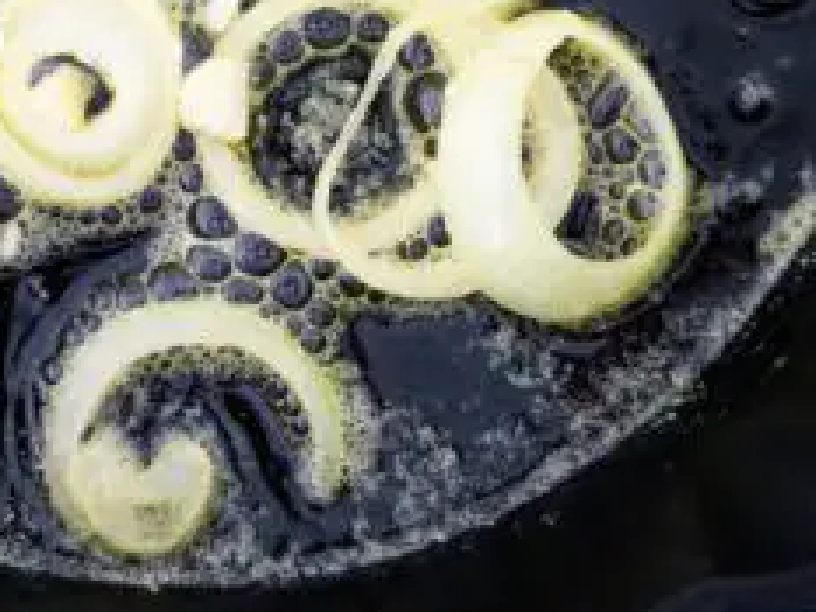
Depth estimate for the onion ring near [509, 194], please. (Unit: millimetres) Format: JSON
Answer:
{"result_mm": 641}
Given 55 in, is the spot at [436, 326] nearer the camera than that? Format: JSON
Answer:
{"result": true}
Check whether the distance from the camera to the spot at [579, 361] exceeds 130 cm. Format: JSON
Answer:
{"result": false}
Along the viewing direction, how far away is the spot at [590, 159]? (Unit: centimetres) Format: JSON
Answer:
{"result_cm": 65.6}
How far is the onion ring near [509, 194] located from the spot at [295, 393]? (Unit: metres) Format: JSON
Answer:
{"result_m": 0.049}
